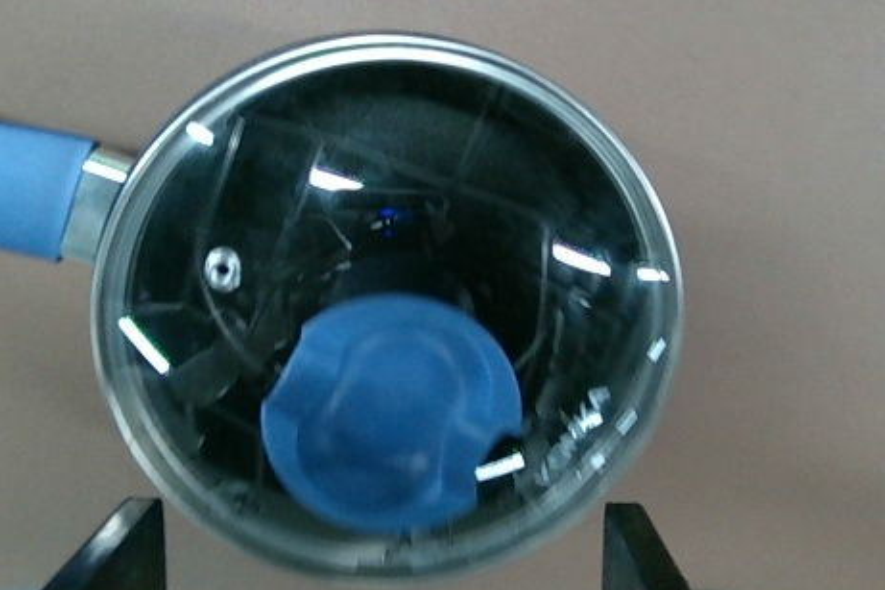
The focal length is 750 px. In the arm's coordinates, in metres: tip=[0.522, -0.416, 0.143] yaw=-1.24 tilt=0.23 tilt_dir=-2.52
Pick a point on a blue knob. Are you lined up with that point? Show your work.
Blue knob: pixel (384, 406)
Where the gripper would land: (386, 485)
Gap right in the picture ≈ 0.000 m
Gap up in the picture ≈ 0.019 m
Picture right, in the arm's axes = (cos(yaw), sin(yaw)) = (cos(-1.24), sin(-1.24)) = (0.325, -0.946)
Picture up, in the arm's axes = (-sin(yaw), cos(yaw)) = (0.946, 0.325)
Move = gap right × picture right + gap up × picture up = 0.000 × (0.325, -0.946) + 0.019 × (0.946, 0.325) = (0.018, 0.006) m
New position = tip + move = (0.522, -0.416) + (0.018, 0.006) = (0.540, -0.410) m
Length of the move = √(0.018² + 0.006²) = 0.019 m
Lined up (within 0.02 m)? 0.019 < 0.02, so yes
